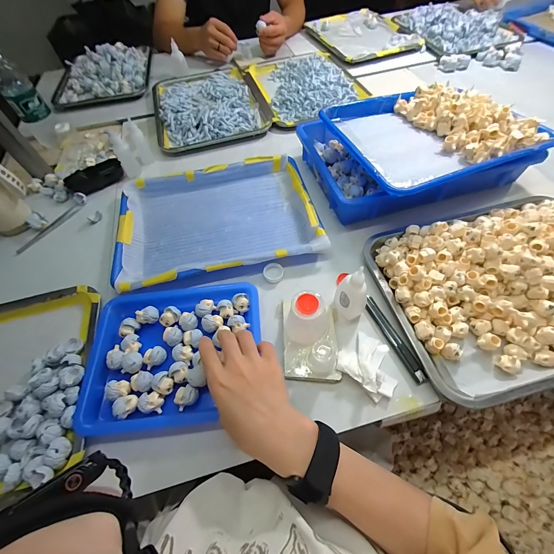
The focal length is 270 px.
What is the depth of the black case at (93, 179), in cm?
55.4
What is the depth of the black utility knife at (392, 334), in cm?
35.9
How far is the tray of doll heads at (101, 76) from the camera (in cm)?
80.2
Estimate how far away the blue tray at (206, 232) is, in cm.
48.4
